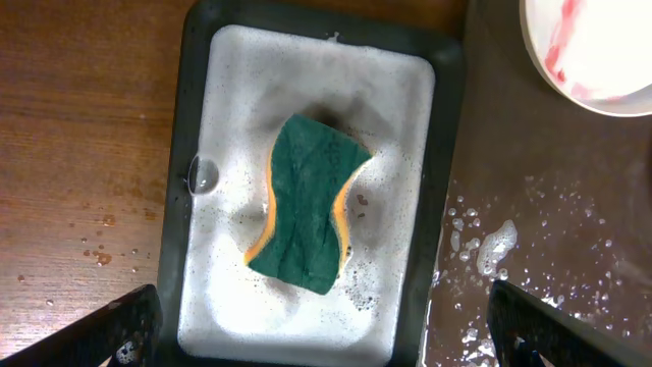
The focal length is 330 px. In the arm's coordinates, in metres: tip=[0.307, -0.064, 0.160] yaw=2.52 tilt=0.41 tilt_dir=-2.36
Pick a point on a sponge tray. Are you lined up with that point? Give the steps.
Sponge tray: at (183, 153)
Spot straight below the gripper: (312, 222)
Error right in the picture ≈ -0.093 m
Error up in the picture ≈ 0.048 m
Picture right, in the arm's axes = (cos(yaw), sin(yaw)) = (cos(2.52), sin(2.52)) = (-0.813, 0.582)
Picture up, in the arm's axes = (-sin(yaw), cos(yaw)) = (-0.582, -0.813)
Move = error right * picture right + error up * picture up = -0.093 * (-0.813, 0.582) + 0.048 * (-0.582, -0.813) = (0.048, -0.093) m
New position = tip + move = (0.307, -0.064) + (0.048, -0.093) = (0.355, -0.157) m
Length of the move = sqrt(0.048^2 + (-0.093)^2) = 0.105 m
Lined up (within 0.02 m)? 0.105 >= 0.02, so no
